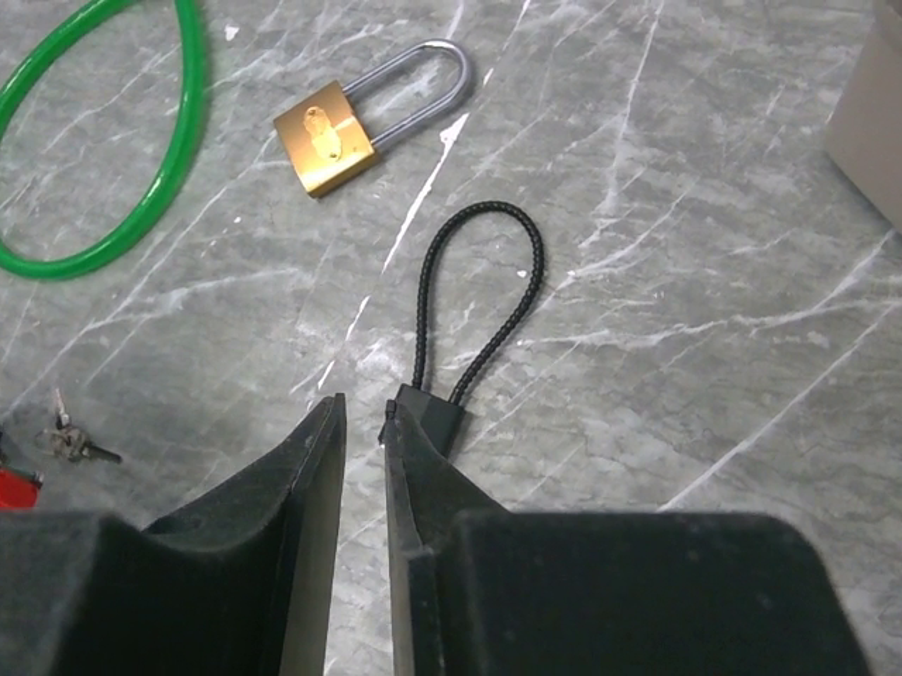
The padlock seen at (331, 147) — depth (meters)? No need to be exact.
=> 0.34 meters
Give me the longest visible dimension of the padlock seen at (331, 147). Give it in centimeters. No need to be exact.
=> 11 centimeters
